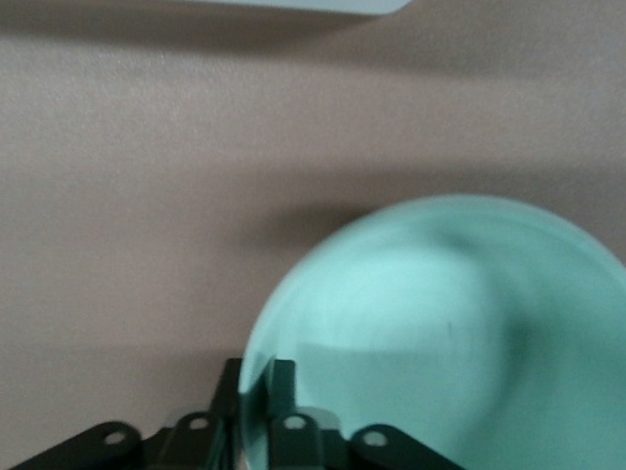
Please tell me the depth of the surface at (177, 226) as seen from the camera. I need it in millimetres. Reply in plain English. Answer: Somewhere near 170 millimetres.
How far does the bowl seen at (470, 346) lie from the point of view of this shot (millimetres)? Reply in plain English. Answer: Approximately 189 millimetres.
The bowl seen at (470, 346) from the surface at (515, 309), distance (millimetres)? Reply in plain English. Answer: It comes to 22 millimetres.
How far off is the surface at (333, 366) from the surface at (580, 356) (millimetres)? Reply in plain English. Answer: Best guess: 85 millimetres.
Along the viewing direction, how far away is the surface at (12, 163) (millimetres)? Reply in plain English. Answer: The depth is 163 millimetres.
